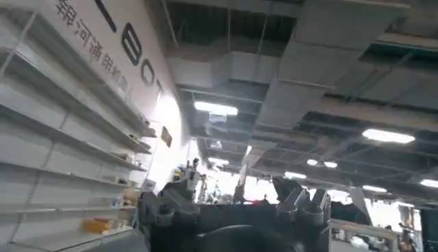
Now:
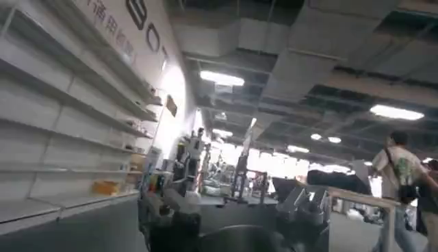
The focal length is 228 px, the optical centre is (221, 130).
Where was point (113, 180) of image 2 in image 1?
[104, 217]
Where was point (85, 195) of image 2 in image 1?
[73, 235]
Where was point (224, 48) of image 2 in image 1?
[217, 79]
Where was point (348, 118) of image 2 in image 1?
[342, 143]
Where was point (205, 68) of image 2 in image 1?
[199, 99]
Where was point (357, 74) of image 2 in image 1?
[347, 101]
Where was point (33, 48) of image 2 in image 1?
[27, 88]
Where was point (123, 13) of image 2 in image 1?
[118, 51]
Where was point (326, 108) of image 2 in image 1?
[320, 134]
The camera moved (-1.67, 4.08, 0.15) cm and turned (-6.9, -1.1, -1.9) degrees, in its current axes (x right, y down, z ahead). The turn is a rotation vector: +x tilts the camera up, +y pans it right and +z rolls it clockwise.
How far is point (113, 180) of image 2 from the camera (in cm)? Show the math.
Same point in image 1: (104, 217)
Lens distortion: small
Corrected for the turn = (104, 217) rotated by (6.9, 1.1, 1.9) degrees = (111, 183)
Parallax in y = 183 - 180 = 3 px, too small to triangulate
Depth by eye: about 317.6 cm
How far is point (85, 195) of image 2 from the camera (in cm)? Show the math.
Same point in image 1: (73, 235)
Lens distortion: small
Corrected for the turn = (73, 235) rotated by (6.9, 1.1, 1.9) degrees = (83, 198)
Parallax in y = 198 - 195 = 3 px, too small to triangulate
Depth by eye: about 256.4 cm
